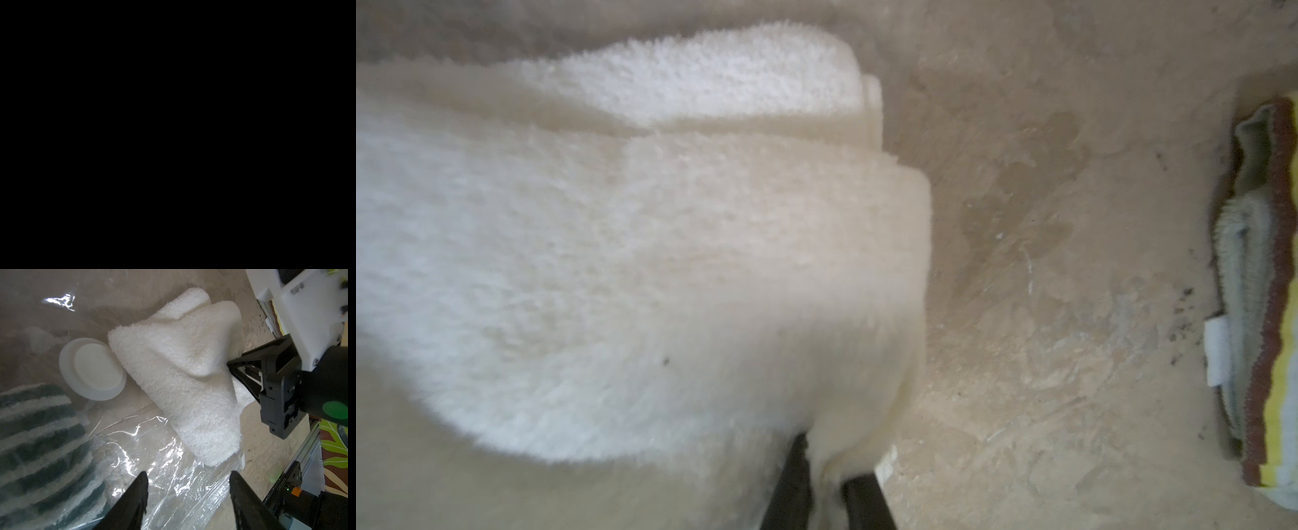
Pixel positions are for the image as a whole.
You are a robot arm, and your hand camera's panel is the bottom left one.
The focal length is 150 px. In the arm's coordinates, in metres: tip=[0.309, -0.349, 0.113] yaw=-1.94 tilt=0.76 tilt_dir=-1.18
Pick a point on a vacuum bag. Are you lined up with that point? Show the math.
Vacuum bag: at (164, 449)
Spot straight below the gripper: (145, 444)
Error right in the picture: about 0.026 m
Error up in the picture: about -0.011 m
Picture right, in the arm's axes = (cos(yaw), sin(yaw)) = (cos(-1.94), sin(-1.94)) = (-0.361, -0.933)
Picture up, in the arm's axes = (-sin(yaw), cos(yaw)) = (0.933, -0.361)
Move = error right * picture right + error up * picture up = 0.026 * (-0.361, -0.933) + (-0.011) * (0.933, -0.361) = (-0.020, -0.020) m
New position = tip + move = (0.309, -0.349) + (-0.020, -0.020) = (0.289, -0.369) m
Length of the move = sqrt((-0.020)^2 + (-0.020)^2) = 0.028 m
Lined up (within 0.02 m)? 0.028 >= 0.02, so no
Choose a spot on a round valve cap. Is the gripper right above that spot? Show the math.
Round valve cap: at (92, 368)
Spot straight below the gripper: (145, 444)
Error right in the picture: about -0.054 m
Error up in the picture: about 0.073 m
Picture right, in the arm's axes = (cos(yaw), sin(yaw)) = (cos(-1.94), sin(-1.94)) = (-0.361, -0.933)
Picture up, in the arm's axes = (-sin(yaw), cos(yaw)) = (0.933, -0.361)
Move = error right * picture right + error up * picture up = -0.054 * (-0.361, -0.933) + 0.073 * (0.933, -0.361) = (0.088, 0.024) m
New position = tip + move = (0.309, -0.349) + (0.088, 0.024) = (0.397, -0.325) m
Length of the move = sqrt(0.088^2 + 0.024^2) = 0.091 m
Lined up (within 0.02 m)? 0.091 >= 0.02, so no
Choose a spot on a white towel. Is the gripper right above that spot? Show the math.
White towel: at (180, 377)
Spot straight below the gripper: (145, 444)
Error right in the picture: about 0.021 m
Error up in the picture: about 0.071 m
Picture right, in the arm's axes = (cos(yaw), sin(yaw)) = (cos(-1.94), sin(-1.94)) = (-0.361, -0.933)
Picture up, in the arm's axes = (-sin(yaw), cos(yaw)) = (0.933, -0.361)
Move = error right * picture right + error up * picture up = 0.021 * (-0.361, -0.933) + 0.071 * (0.933, -0.361) = (0.059, -0.045) m
New position = tip + move = (0.309, -0.349) + (0.059, -0.045) = (0.368, -0.394) m
Length of the move = sqrt(0.059^2 + (-0.045)^2) = 0.074 m
Lined up (within 0.02 m)? 0.074 >= 0.02, so no
